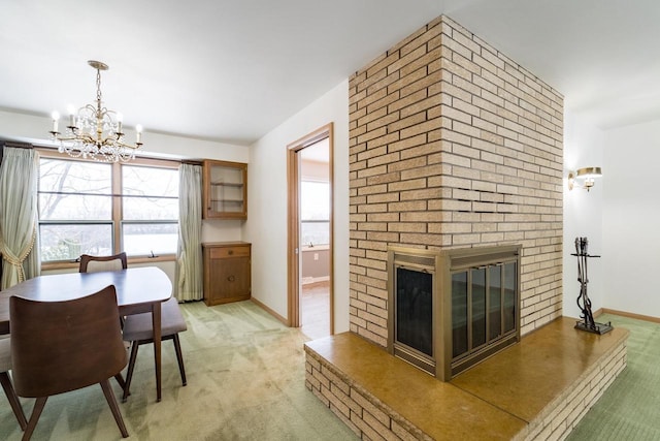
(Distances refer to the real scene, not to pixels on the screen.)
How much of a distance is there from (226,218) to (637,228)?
227 inches

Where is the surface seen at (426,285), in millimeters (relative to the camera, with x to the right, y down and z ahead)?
(623, 420, 1858)

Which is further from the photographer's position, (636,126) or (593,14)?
(636,126)

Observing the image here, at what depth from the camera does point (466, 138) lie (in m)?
1.90

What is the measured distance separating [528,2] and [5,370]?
12.2ft

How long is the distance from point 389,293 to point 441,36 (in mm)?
1717

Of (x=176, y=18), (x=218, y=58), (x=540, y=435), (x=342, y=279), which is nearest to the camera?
(x=540, y=435)

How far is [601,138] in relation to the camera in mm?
3930

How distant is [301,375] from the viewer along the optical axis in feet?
7.97

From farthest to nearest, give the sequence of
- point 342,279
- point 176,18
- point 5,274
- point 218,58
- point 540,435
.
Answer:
point 5,274, point 342,279, point 218,58, point 176,18, point 540,435

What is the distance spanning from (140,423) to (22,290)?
1.35 m

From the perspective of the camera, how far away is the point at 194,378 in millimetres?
2373

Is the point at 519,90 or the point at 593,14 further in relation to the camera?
the point at 519,90

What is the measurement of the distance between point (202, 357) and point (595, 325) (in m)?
3.49

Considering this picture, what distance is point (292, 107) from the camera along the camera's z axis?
324 cm

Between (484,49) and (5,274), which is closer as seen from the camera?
(484,49)

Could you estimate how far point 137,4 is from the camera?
165cm

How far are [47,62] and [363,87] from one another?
8.23ft

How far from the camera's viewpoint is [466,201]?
1.90 m

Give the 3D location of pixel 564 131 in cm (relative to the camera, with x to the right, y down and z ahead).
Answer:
(248, -94, 304)

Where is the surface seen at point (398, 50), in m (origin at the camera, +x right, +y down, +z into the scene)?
(0.49, -1.22, 2.06)

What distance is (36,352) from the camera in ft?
4.98

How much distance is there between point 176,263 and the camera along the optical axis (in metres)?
4.57
